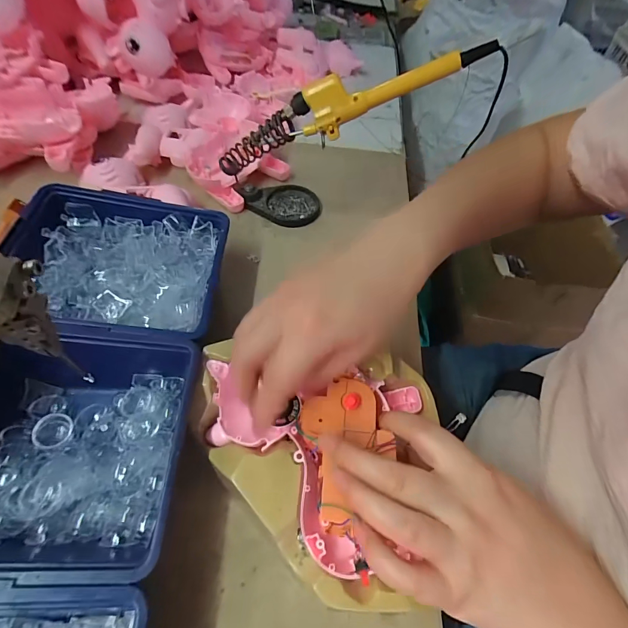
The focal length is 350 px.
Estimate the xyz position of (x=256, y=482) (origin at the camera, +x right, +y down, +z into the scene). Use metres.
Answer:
(-0.036, 0.105, 0.216)

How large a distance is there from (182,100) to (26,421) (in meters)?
0.482

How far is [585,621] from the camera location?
15.0 cm

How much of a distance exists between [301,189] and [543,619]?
0.428 metres

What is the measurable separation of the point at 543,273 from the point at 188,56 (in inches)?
28.85

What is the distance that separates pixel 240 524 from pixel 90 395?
16.1cm

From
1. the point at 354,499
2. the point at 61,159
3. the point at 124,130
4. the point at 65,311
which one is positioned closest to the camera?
the point at 354,499

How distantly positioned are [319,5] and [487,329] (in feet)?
2.630

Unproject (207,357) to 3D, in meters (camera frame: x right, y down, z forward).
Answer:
(-0.079, 0.032, 0.259)

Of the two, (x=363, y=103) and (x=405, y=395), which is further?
(x=363, y=103)

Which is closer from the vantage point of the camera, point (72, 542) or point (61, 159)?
point (72, 542)

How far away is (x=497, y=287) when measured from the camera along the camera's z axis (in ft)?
2.439

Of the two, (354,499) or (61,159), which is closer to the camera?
(354,499)

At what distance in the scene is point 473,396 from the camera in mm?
375

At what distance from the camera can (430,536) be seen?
0.515 feet

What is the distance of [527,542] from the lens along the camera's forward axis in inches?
6.55

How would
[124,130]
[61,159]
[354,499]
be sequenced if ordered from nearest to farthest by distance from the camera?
[354,499] < [61,159] < [124,130]

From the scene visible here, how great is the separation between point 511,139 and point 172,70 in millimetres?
477

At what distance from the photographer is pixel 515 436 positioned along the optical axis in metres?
0.297

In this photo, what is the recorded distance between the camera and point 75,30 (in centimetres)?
46.6

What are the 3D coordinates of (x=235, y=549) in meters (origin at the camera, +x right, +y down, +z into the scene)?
(-0.054, 0.161, 0.237)

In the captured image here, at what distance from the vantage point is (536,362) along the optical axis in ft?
1.200

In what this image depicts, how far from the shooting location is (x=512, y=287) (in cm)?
73.9
